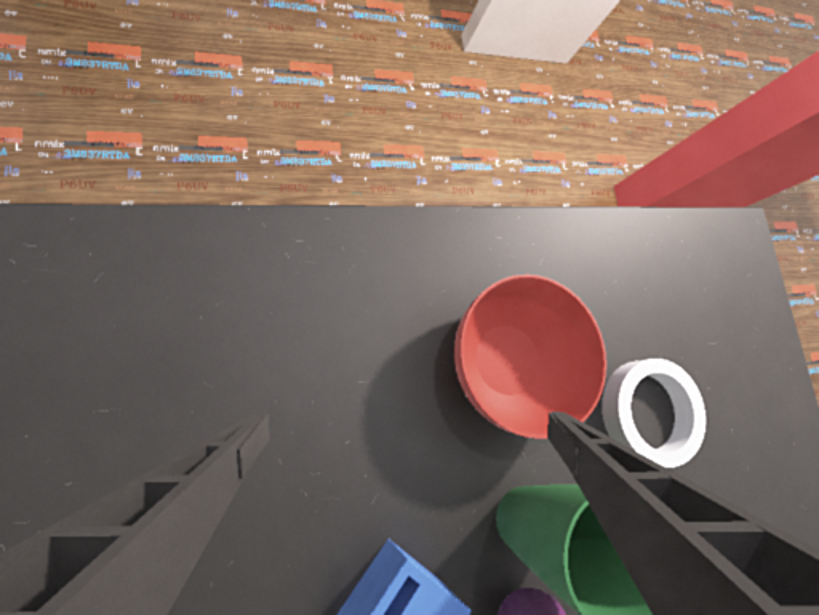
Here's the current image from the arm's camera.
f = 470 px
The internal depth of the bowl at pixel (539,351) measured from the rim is 5.0 centimetres.
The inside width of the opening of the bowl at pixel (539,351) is 13.3 centimetres.
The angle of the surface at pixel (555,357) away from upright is 55°.
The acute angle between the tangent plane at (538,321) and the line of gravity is 54°.
